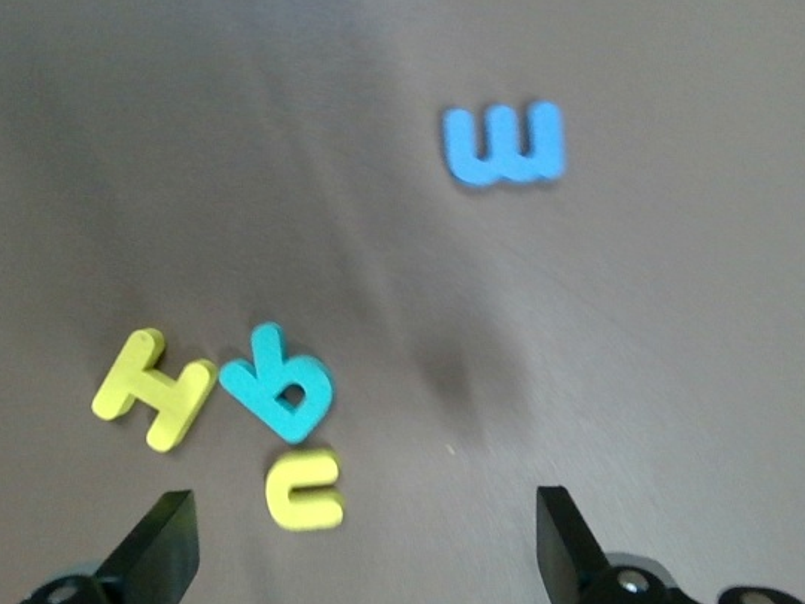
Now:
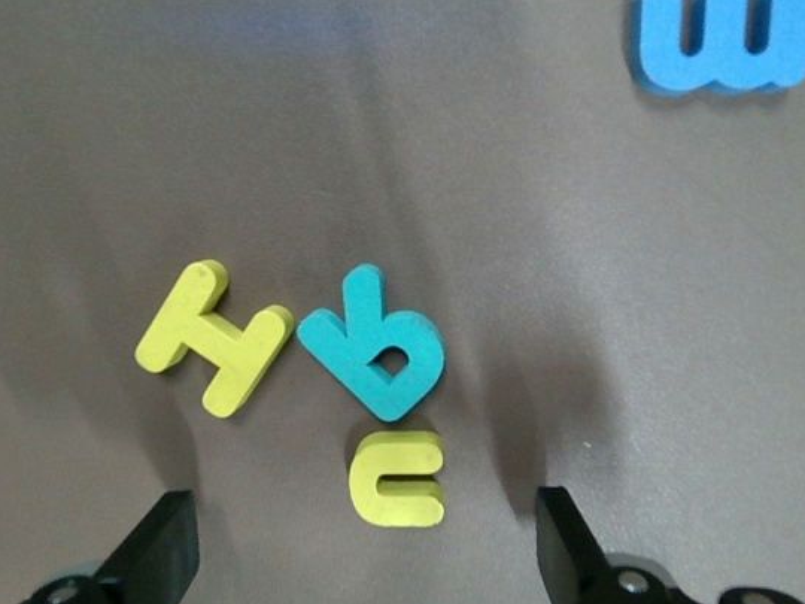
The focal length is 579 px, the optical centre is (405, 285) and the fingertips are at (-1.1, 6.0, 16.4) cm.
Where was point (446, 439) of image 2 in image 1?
[339, 453]
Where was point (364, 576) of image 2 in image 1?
[285, 573]
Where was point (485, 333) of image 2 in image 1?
[362, 367]
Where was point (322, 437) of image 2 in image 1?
[243, 461]
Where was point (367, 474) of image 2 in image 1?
[280, 488]
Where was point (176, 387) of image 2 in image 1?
[125, 430]
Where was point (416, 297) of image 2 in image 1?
[307, 344]
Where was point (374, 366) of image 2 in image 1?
[280, 400]
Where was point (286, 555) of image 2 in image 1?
[222, 561]
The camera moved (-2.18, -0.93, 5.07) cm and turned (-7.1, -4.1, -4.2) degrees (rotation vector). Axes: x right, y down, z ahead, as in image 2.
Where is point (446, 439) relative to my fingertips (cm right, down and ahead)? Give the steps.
Match in image 1: (339, 453)
Lens distortion: small
Without the rotation = (339, 453) rotated by (7.1, 4.1, 4.2) degrees = (373, 373)
Disparity in x = 373 - 446 = -73 px
Pixels from centre = 373 - 405 = -32 px
Depth = (focal length × move right - pixels from centre × move ahead) / disparity = (579 × (-2.18) - (-32) × 5.07) / (-73) = (-1262.22 - (-162.24)) / (-73) = -1099.98 / (-73) = 15.1 cm
Right of the camera = (x - centre x) × depth / focal length = (446 - 405) × 15.1 / 579 = 1.1 cm
Down from the camera = (y - centre y) × depth / focal length = (439 - 285) × 15.1 / 579 = 4.0 cm
From the fingertips = (right, down, depth) - fingertips = (1.1, 4.0, 15.1) - (-1.1, 6.0, 16.4) = (2.2, -2.0, -1.3) cm
Between the fingers? no
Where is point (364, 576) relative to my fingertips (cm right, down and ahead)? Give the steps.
Match in image 1: (285, 573)
Lens distortion: small
Without the rotation = (285, 573) rotated by (7.1, 4.1, 4.2) degrees = (316, 478)
Disparity in y = 478 - 576 = -98 px
Pixels from centre = 478 - 285 = 193 px
Depth = (focal length × move down - pixels from centre × move ahead) / disparity = (579 × (-0.93) - 193 × 5.07) / (-98) = (-538.47 - 978.51) / (-98) = -1516.98 / (-98) = 15.5 cm
Right of the camera = (x - centre x) × depth / focal length = (364 - 405) × 15.5 / 579 = -1.1 cm
Down from the camera = (y - centre y) × depth / focal length = (576 - 285) × 15.5 / 579 = 7.8 cm
From the fingertips = (right, down, depth) - fingertips = (-1.1, 7.8, 15.5) - (-1.1, 6.0, 16.4) = (0.0, 1.8, -0.9) cm
Between the fingers? maybe
